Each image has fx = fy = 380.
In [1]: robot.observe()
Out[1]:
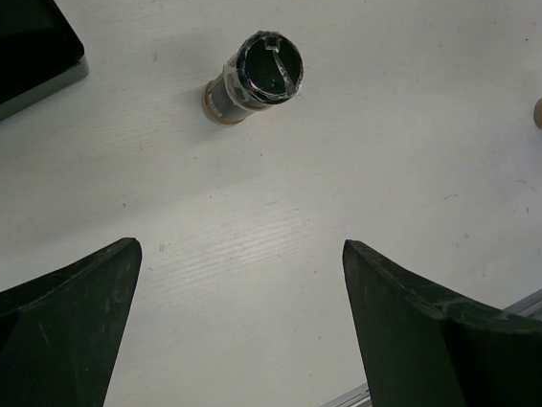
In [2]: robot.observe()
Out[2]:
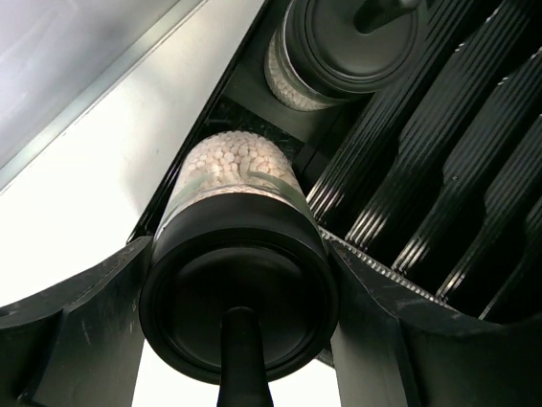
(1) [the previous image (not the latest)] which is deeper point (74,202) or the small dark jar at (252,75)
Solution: That would be point (74,202).
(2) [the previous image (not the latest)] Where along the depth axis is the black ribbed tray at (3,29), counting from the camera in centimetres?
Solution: Somewhere near 21.5cm.
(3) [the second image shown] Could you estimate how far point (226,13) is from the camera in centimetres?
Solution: That's 26.3cm.
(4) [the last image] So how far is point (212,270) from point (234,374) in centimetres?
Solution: Around 3.0cm, point to point.
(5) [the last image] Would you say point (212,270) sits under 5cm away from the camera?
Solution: no
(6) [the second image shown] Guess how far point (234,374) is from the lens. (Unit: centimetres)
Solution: 8.7cm from the camera.
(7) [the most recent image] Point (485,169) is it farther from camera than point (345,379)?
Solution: yes
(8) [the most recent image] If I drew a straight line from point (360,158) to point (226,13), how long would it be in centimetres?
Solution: It's about 14.1cm.
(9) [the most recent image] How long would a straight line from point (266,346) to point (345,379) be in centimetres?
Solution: Best guess: 2.6cm.
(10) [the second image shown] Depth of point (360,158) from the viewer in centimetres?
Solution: Its depth is about 28.2cm.
